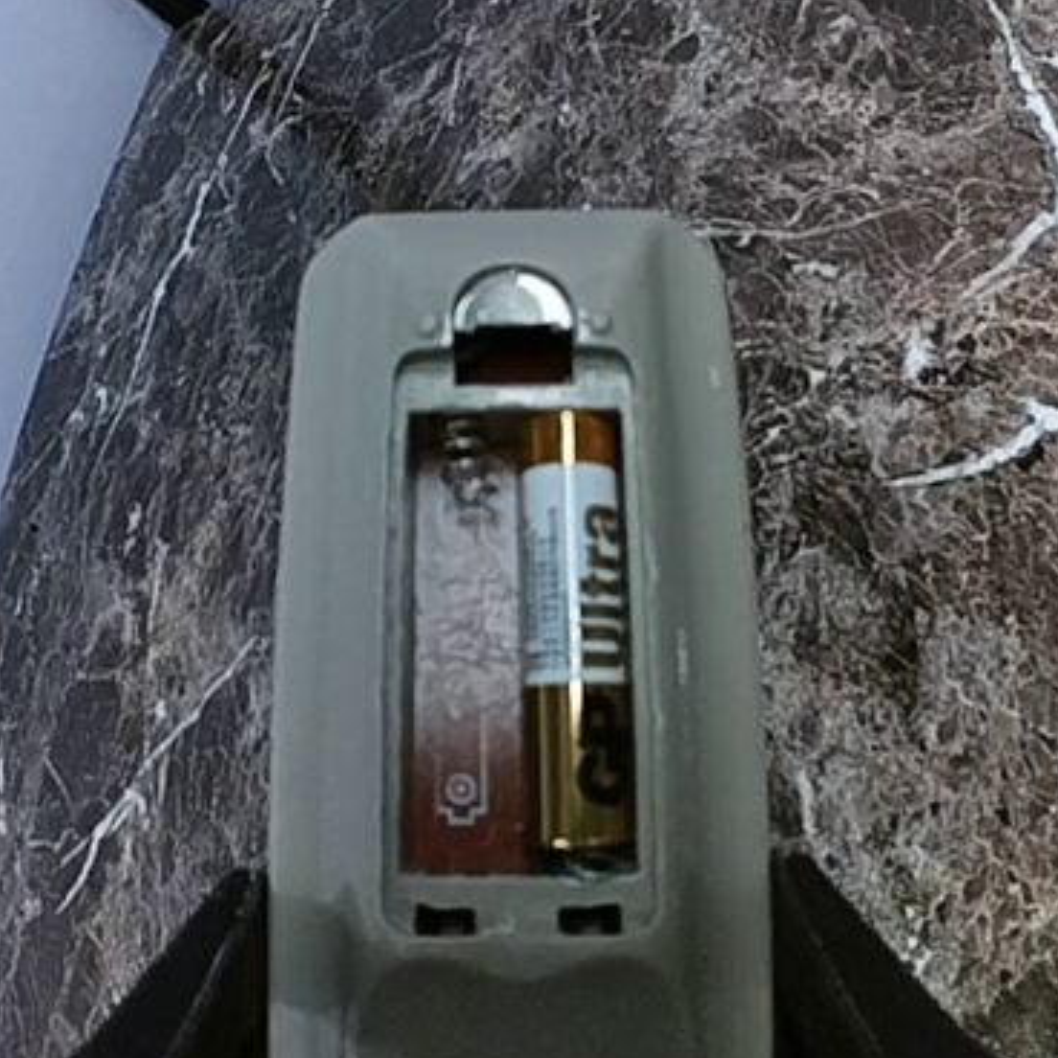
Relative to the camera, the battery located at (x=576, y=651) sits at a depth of 89 mm.
